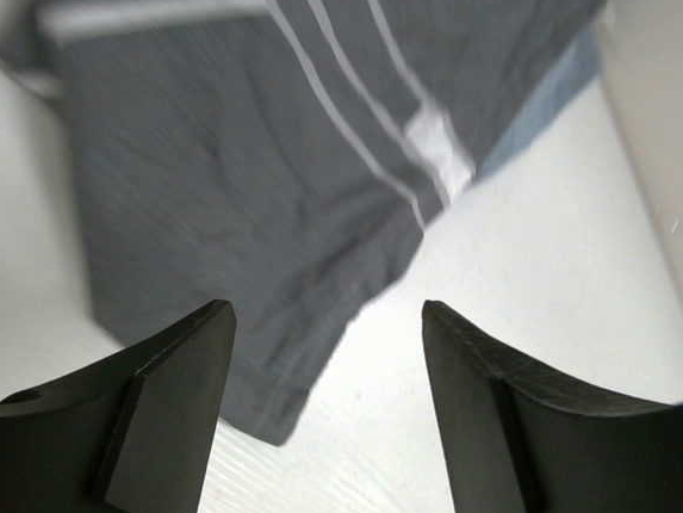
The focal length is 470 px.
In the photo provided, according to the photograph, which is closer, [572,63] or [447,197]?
[447,197]

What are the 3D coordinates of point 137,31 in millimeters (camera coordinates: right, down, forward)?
(-88, -96, 199)

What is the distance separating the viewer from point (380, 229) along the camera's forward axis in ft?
0.88

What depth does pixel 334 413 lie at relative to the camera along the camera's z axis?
0.27 m

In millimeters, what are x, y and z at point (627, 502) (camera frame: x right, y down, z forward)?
(30, 26, 48)

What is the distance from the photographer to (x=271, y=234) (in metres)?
0.24

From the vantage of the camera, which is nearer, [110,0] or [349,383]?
[110,0]

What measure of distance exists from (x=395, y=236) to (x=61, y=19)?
7.38 inches

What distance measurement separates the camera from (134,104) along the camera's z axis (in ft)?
0.65

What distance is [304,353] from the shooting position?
0.788ft

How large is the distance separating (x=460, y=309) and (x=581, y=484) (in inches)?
10.87

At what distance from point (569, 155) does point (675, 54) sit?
4.09 inches

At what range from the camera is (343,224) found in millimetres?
257

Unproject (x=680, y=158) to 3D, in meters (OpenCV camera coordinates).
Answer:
(0.308, -0.089, 0.419)

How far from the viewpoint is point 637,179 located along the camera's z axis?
1.515 feet

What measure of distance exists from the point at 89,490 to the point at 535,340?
0.37m

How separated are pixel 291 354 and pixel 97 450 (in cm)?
16.8

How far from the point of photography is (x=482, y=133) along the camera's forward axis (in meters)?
0.32

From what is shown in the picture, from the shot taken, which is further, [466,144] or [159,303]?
[466,144]

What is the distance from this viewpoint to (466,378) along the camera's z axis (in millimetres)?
96

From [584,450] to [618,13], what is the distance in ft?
1.40

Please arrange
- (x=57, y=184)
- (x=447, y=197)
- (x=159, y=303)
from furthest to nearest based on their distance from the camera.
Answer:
1. (x=447, y=197)
2. (x=159, y=303)
3. (x=57, y=184)

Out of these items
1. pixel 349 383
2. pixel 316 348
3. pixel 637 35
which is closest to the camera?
pixel 316 348
